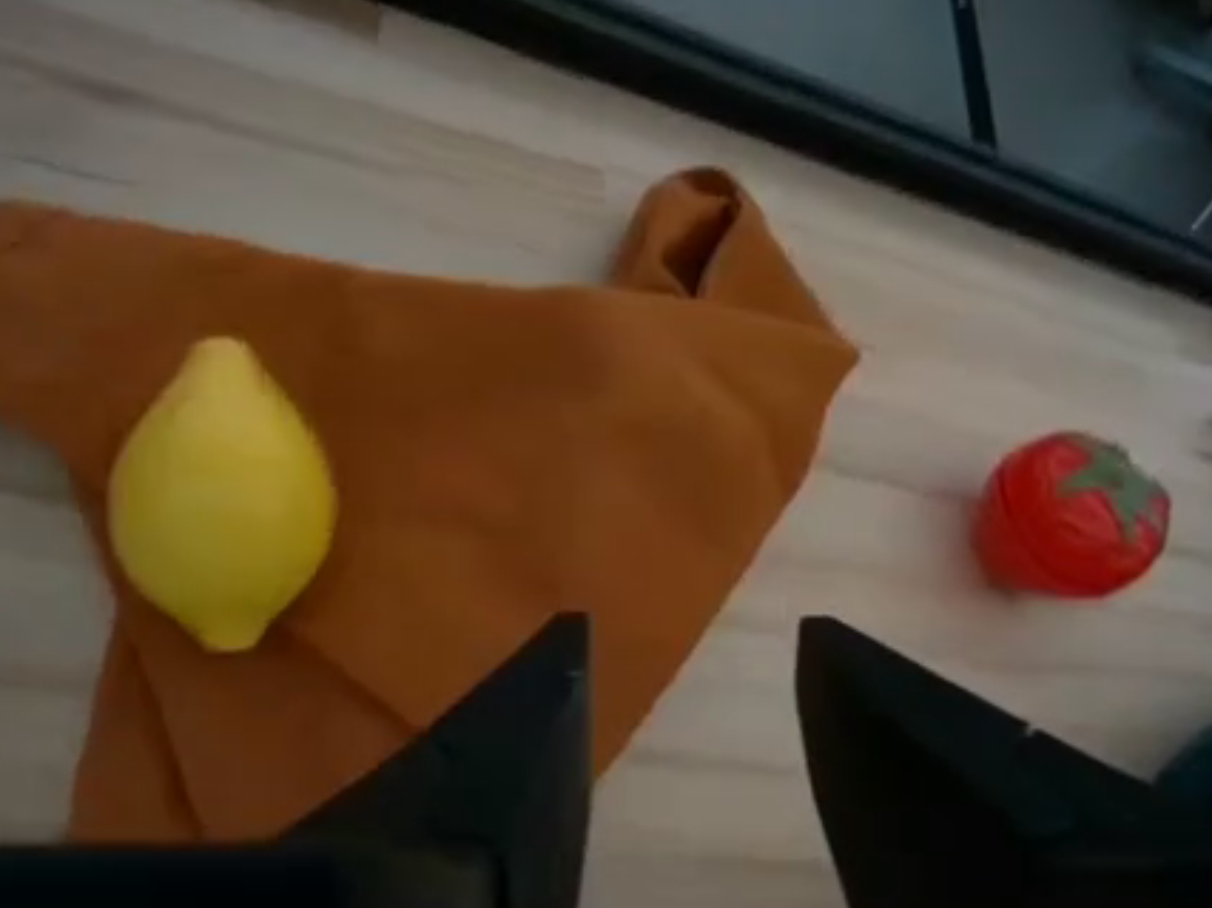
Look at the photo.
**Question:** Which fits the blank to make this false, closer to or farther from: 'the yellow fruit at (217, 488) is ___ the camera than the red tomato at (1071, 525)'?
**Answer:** farther from

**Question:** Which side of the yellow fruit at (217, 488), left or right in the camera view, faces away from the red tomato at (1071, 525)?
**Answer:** left

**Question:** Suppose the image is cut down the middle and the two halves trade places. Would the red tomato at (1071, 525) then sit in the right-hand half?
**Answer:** no

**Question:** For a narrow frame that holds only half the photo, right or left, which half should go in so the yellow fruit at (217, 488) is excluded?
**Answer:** right

